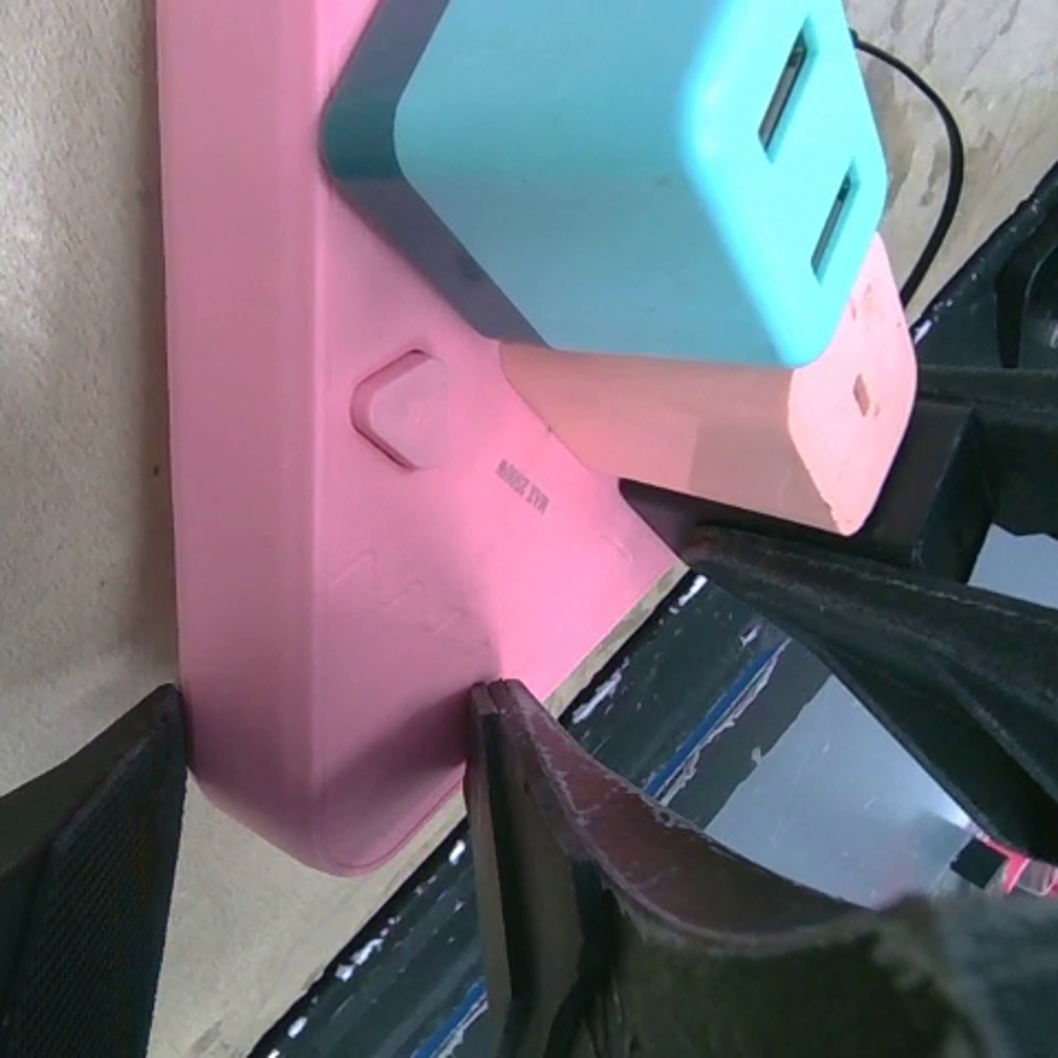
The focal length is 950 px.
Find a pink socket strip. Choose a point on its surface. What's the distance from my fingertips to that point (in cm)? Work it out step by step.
Where the fingertips would meet: at (342, 693), depth ≈ 14.8 cm
Pink socket strip: at (759, 439), depth ≈ 11.5 cm
Ahead = object depth - fingertip depth = 11.5 - 14.8 = -3.3 cm
Right of the fingertips ≈ 5.3 cm
Down from the fingertips ≈ -3.6 cm
Straight-line distance = √(ahead² + right² + down²) = √((-3.3)² + 5.3² + (-3.6)²) = 7.2 cm
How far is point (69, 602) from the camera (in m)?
0.147
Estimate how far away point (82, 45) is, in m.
0.117
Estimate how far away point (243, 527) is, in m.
0.119
